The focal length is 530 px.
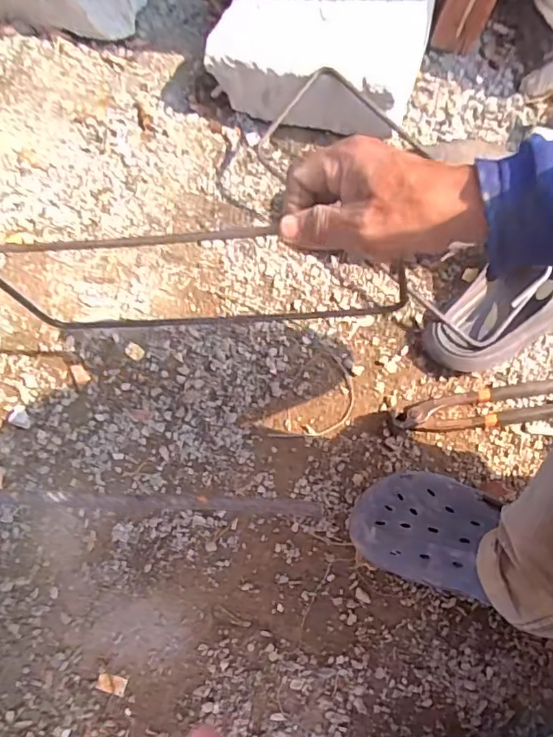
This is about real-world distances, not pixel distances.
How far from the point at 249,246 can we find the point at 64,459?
333 mm

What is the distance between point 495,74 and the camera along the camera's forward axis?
2.618ft

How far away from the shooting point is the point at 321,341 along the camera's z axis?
627mm

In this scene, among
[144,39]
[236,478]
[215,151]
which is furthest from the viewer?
[144,39]

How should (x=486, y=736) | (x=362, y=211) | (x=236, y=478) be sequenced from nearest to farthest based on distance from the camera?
(x=362, y=211)
(x=486, y=736)
(x=236, y=478)

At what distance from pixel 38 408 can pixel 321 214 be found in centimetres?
40.0

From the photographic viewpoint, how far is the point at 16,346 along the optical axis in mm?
645

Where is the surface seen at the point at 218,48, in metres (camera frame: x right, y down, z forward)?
(-0.064, -0.359, 0.724)

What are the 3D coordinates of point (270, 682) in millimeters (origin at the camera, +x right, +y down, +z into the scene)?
(-6, 301, 454)

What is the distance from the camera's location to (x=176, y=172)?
2.420ft

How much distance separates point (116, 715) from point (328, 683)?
0.202m

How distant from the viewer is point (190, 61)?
2.659 ft

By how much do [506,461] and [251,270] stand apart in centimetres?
36.8

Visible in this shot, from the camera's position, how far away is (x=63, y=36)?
832mm

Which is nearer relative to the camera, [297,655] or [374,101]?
[297,655]

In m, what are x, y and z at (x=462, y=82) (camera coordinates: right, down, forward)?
(0.253, -0.364, 0.793)

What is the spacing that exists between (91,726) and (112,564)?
0.152 m

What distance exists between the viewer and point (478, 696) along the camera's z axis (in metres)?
0.434

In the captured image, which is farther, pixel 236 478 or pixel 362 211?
pixel 236 478

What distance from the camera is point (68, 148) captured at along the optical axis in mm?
754

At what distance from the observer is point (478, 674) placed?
0.443 m

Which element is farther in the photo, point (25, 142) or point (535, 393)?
point (25, 142)

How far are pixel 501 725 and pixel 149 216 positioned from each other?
2.230 ft
